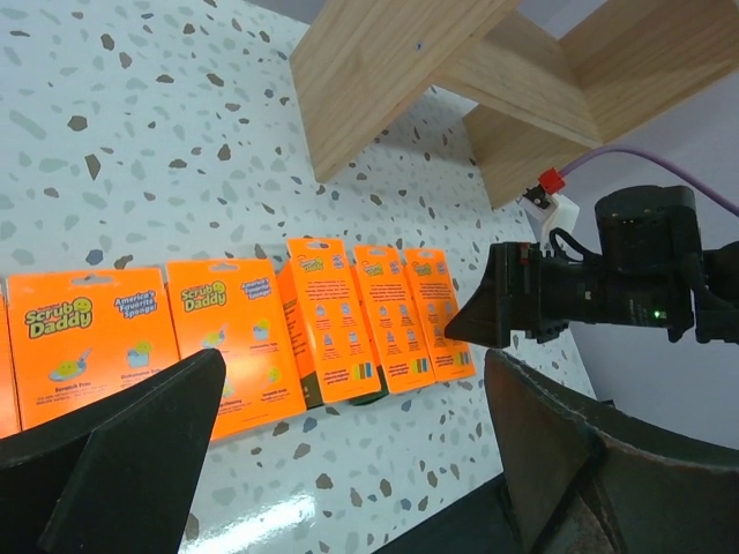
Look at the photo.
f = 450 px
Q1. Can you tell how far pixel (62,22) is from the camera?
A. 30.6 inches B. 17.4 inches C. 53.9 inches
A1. B

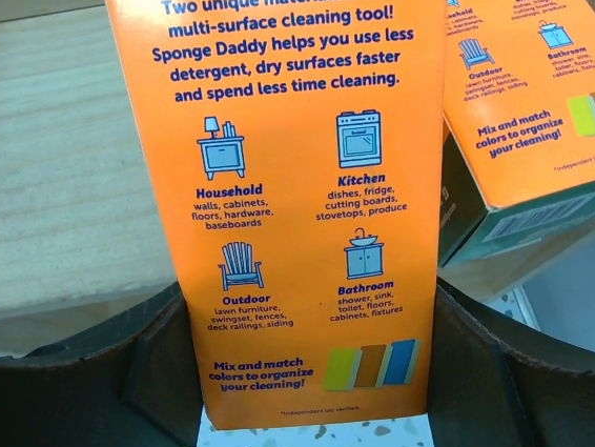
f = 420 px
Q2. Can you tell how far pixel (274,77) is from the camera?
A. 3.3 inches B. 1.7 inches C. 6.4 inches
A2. A

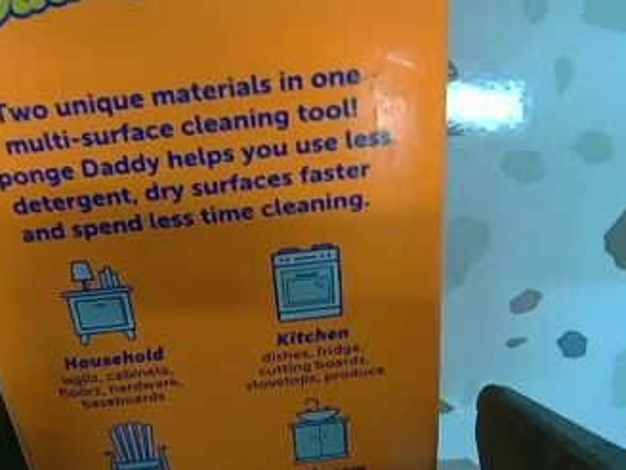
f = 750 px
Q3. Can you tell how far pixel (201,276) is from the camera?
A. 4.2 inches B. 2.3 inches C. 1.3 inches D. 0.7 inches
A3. A

